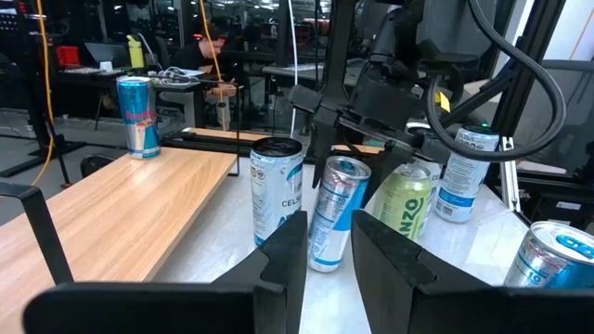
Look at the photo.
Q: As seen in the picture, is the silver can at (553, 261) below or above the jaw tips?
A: The silver can at (553, 261) appears below the jaw tips in the picture.
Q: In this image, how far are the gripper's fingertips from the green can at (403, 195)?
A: The green can at (403, 195) is 26.9 centimeters away.
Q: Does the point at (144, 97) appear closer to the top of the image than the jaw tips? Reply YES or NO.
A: YES.
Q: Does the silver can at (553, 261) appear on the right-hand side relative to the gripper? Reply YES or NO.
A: YES.
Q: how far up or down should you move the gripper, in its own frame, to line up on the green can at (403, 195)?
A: The gripper should go 9.3 centimeters down.
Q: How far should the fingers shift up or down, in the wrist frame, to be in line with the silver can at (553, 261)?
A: Moving 8.6 centimeters down aligns it.
